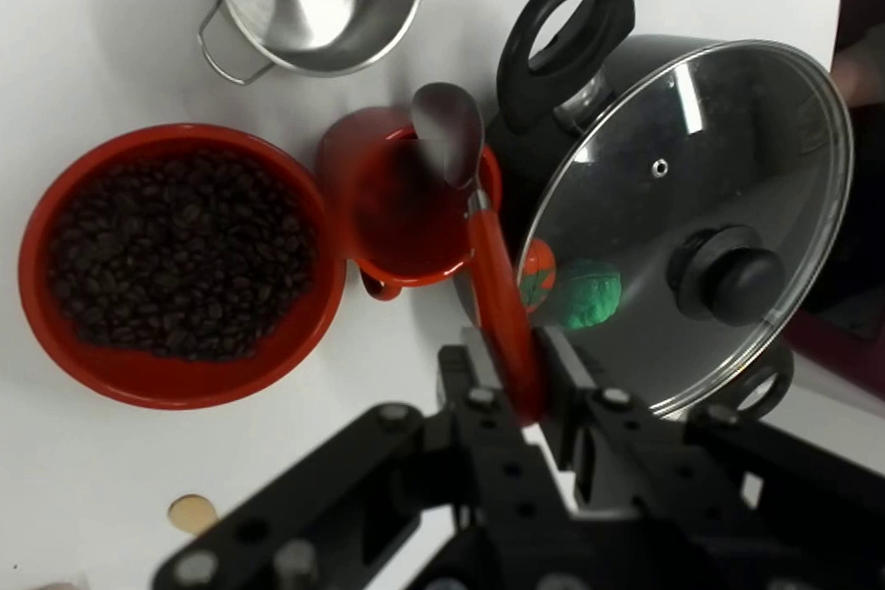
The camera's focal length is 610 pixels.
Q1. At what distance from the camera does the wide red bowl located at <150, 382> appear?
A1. approx. 33.6 cm

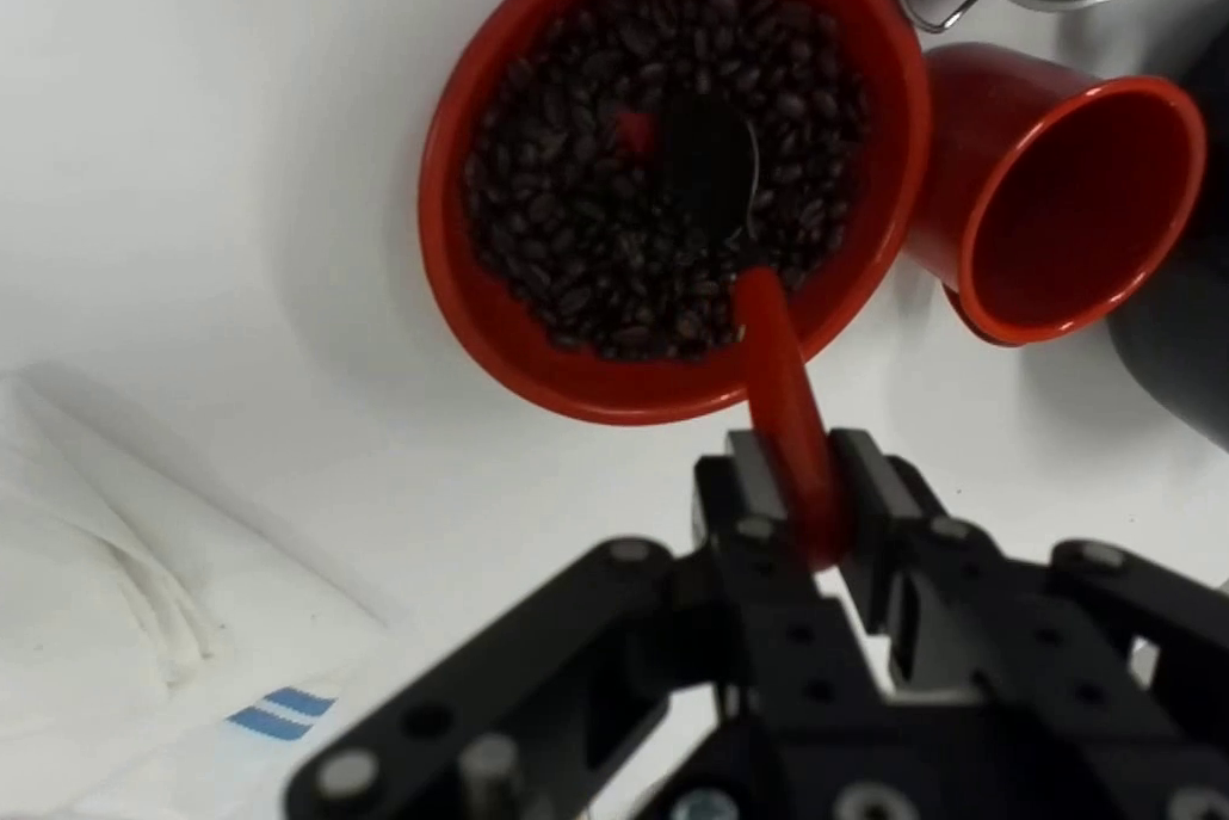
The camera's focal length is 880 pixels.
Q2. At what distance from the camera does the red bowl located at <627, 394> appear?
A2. approx. 30.1 cm

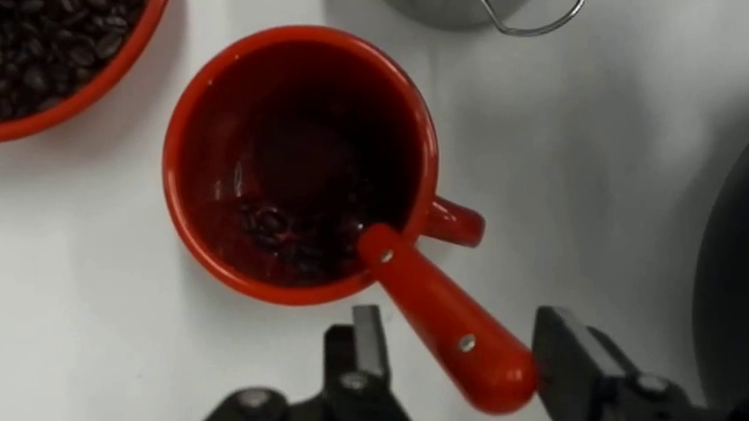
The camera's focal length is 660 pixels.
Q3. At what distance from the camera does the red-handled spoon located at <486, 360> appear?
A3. approx. 14.5 cm

